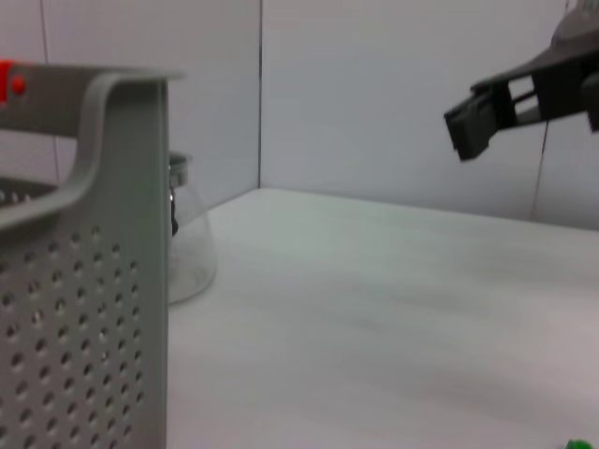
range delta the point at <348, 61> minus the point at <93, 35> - 10.5 inches
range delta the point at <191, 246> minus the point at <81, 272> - 11.1 inches
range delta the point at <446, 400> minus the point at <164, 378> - 3.5 inches
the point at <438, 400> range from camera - 14.1 inches
